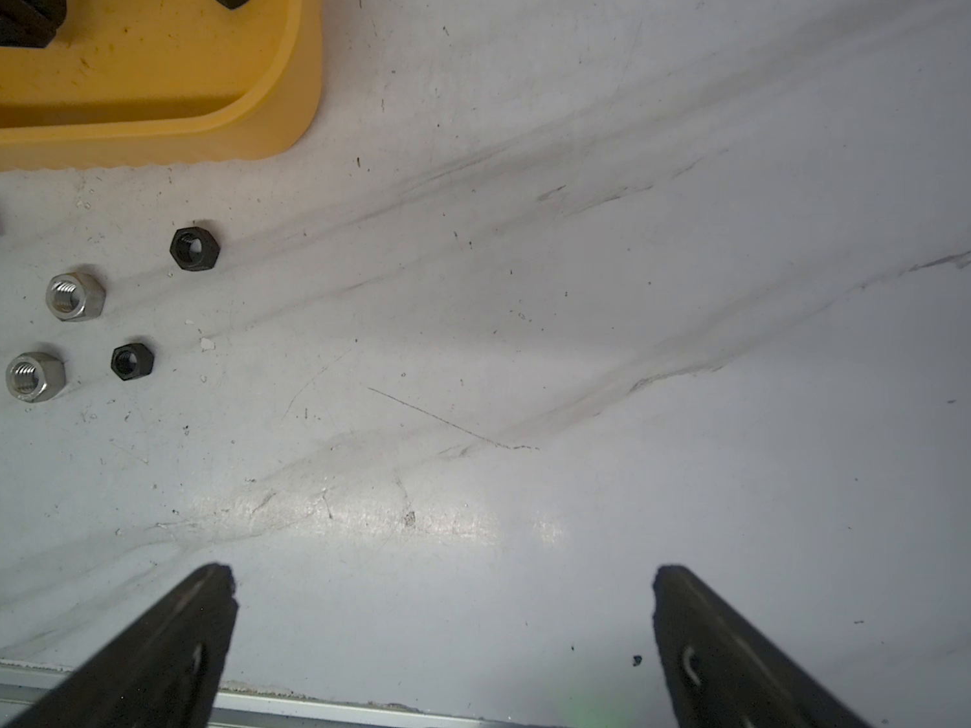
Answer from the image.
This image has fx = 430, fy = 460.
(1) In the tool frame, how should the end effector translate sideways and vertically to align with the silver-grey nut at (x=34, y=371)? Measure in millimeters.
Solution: Left by 238 mm, then down by 39 mm.
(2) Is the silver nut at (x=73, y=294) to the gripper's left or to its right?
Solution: Left.
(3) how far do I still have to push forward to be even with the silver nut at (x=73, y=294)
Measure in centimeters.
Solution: ~17 cm.
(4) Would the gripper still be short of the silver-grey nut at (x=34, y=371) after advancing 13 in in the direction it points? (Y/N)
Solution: N.
